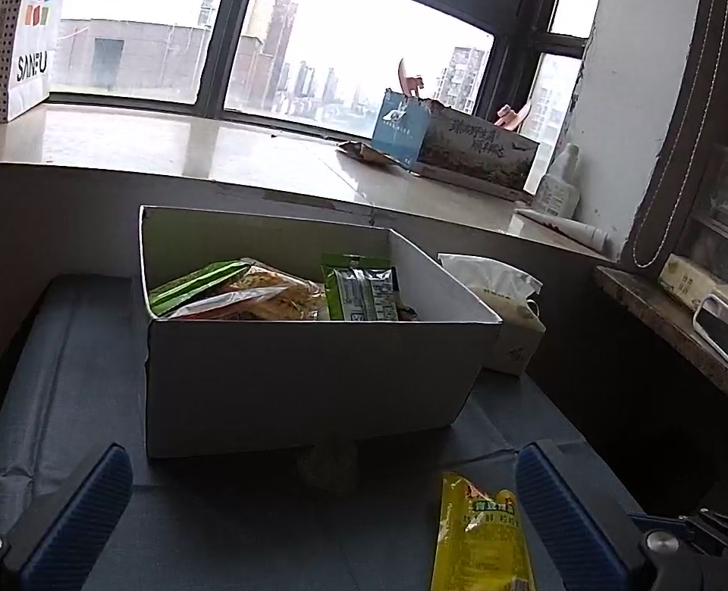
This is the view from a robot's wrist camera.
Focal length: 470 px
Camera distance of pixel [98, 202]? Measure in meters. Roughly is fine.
Roughly 0.46 m.
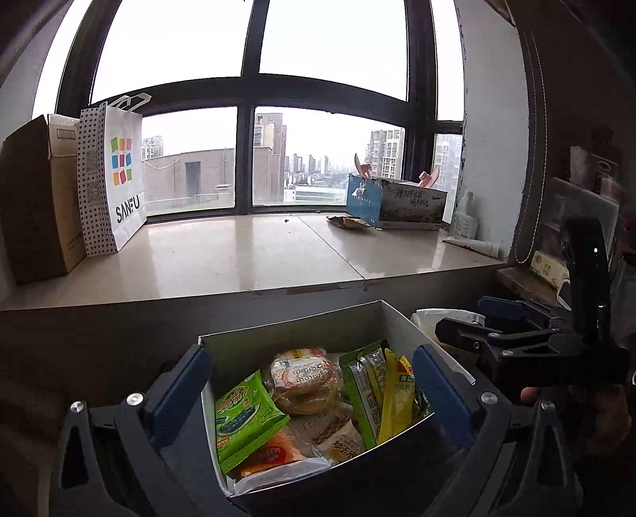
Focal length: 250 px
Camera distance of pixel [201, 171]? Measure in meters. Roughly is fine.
Roughly 0.76 m.
